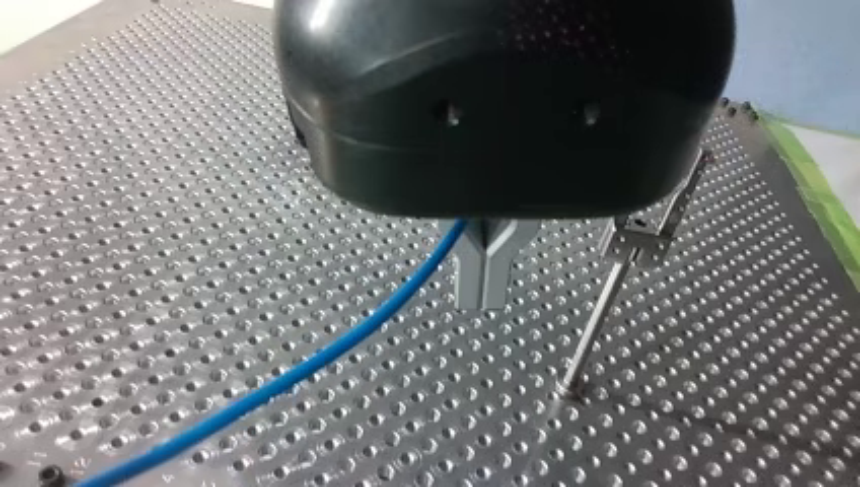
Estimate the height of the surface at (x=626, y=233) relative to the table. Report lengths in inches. Relative to the table, the height of the surface at (x=626, y=233) is 4.8 inches.
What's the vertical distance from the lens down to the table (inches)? The lens's height over the table is 10.9 inches.
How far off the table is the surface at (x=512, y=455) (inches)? Relative to the table, the height of the surface at (x=512, y=455) is 0.0 inches.
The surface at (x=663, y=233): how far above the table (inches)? Relative to the table, the height of the surface at (x=663, y=233) is 4.9 inches.
